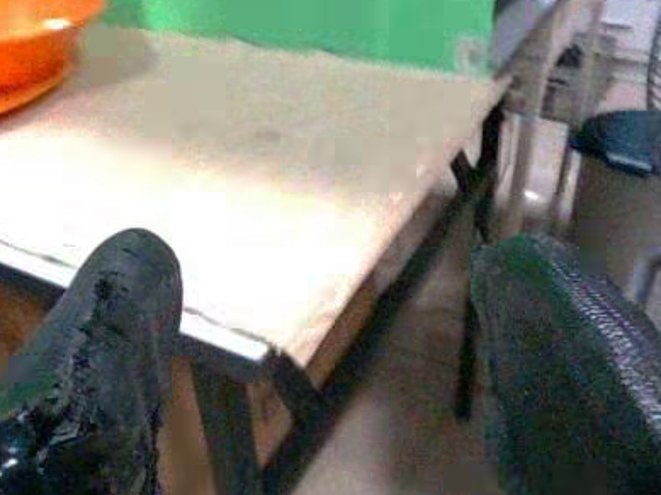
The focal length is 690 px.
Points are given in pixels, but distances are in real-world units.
The distance separating the spot at pixel x=653, y=431 and the spot at pixel x=24, y=412 is roughly 55 mm.
The depth of the spot at pixel x=644, y=303 minus the depth of the spot at pixel x=595, y=383 comes out to 630 mm.
The distance from the camera to the spot at pixel x=97, y=439 comes out to 63 mm.
The spot at pixel x=490, y=12 sits 494 mm from the camera.
From the spot at pixel x=490, y=12 to the spot at pixel x=595, y=383 it is 471 mm.
The depth at the spot at pixel x=116, y=155 is 445 mm.
The distance from the camera to the spot at pixel x=653, y=431 is 62 mm.
The spot at pixel x=24, y=412 appears at a camera distance of 59 mm.
